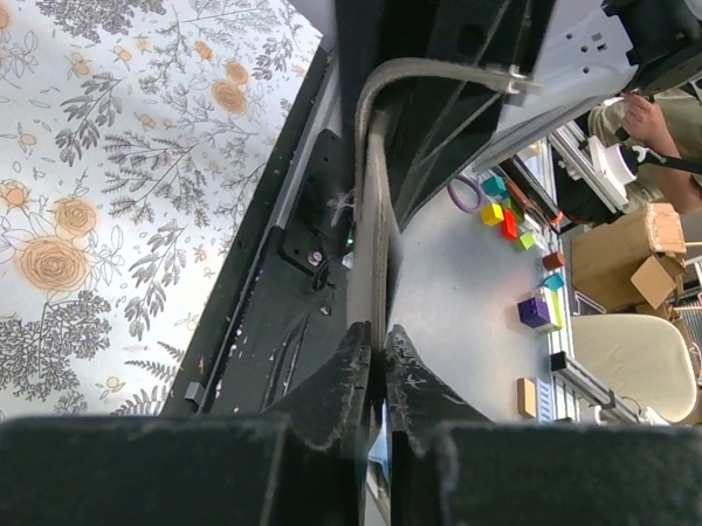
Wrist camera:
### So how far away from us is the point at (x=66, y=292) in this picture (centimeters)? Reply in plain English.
Looks like 35.4 centimetres.

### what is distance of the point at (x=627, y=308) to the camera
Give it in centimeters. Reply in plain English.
Roughly 312.4 centimetres.

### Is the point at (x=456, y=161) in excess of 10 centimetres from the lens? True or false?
true

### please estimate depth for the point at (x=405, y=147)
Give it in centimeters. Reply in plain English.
Approximately 15.7 centimetres.

